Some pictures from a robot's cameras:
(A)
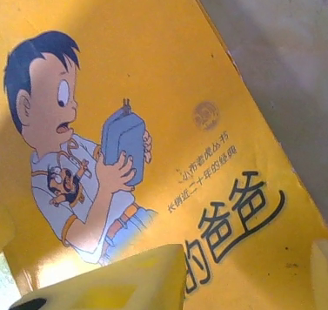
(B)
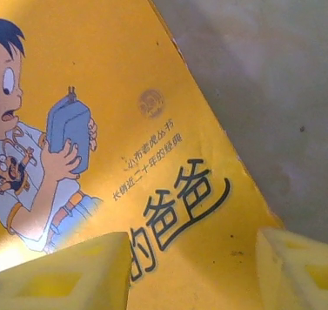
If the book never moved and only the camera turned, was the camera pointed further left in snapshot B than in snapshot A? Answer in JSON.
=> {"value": "no"}
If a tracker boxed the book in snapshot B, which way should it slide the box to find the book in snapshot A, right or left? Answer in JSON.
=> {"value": "right"}
